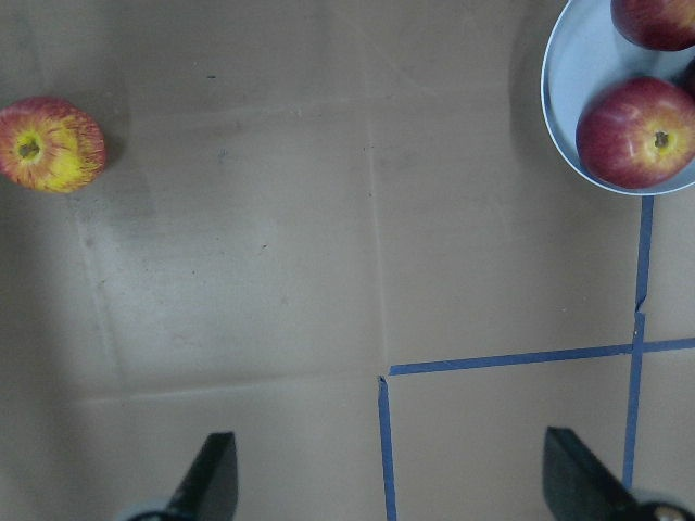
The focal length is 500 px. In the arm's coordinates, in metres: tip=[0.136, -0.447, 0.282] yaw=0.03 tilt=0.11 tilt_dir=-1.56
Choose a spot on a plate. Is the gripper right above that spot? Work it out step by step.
Plate: at (590, 56)
Where the gripper would land: (365, 260)
Gap right in the image: about 0.177 m
Gap up in the image: about 0.163 m
Image right, in the arm's axes = (cos(yaw), sin(yaw)) = (cos(0.03), sin(0.03)) = (1.000, 0.030)
Image up, in the arm's axes = (-sin(yaw), cos(yaw)) = (-0.030, 1.000)
Move = gap right * image right + gap up * image up = 0.177 * (1.000, 0.030) + 0.163 * (-0.030, 1.000) = (0.172, 0.168) m
Target = tip + move = (0.136, -0.447) + (0.172, 0.168) = (0.308, -0.279) m
Length of the move = sqrt(0.172^2 + 0.168^2) = 0.240 m
Lined up (within 0.02 m)? 0.240 >= 0.02, so no
